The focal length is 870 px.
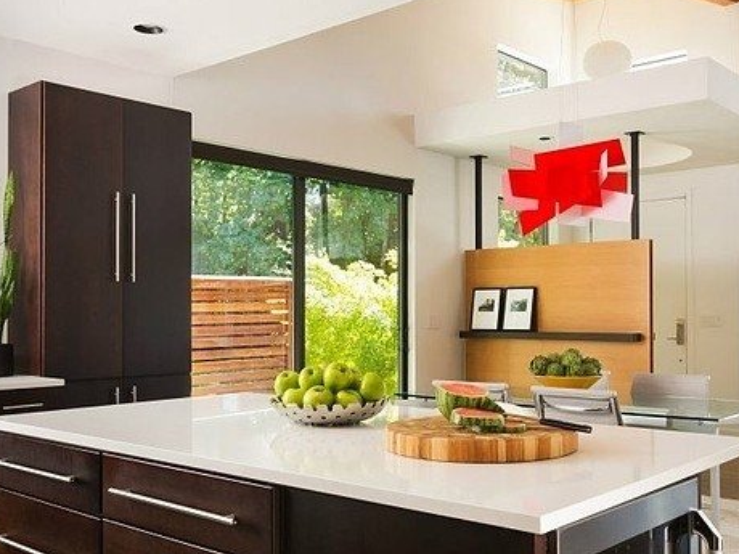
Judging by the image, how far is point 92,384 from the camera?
4523 mm

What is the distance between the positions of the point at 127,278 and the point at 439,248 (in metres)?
3.47

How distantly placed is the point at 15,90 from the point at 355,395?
329cm

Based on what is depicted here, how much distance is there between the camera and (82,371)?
177 inches

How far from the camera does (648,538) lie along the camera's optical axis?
5.54 feet

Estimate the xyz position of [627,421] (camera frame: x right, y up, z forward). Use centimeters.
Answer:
(116, -65, 385)

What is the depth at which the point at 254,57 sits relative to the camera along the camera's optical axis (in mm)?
6202

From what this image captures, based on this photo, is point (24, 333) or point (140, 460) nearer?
point (140, 460)

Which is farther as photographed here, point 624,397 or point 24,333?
point 624,397

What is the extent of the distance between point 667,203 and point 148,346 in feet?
18.8

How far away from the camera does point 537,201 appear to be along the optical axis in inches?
191

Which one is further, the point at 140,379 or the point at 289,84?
the point at 289,84

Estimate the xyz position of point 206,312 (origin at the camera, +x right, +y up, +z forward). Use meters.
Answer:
(-1.06, -0.23, 5.78)

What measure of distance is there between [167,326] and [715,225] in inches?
219

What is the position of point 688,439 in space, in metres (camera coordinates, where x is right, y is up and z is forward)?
(0.80, -0.41, 2.13)

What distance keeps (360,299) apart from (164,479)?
196 inches

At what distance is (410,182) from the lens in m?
7.39

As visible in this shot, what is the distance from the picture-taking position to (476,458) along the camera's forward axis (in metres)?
1.82

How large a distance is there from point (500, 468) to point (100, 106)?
11.7ft

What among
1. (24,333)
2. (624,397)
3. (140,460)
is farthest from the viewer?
(624,397)

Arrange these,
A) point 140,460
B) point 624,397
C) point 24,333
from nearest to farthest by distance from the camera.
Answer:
point 140,460 → point 24,333 → point 624,397

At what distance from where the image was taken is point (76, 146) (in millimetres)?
4574

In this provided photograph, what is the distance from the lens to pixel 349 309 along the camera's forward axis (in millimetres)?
6878
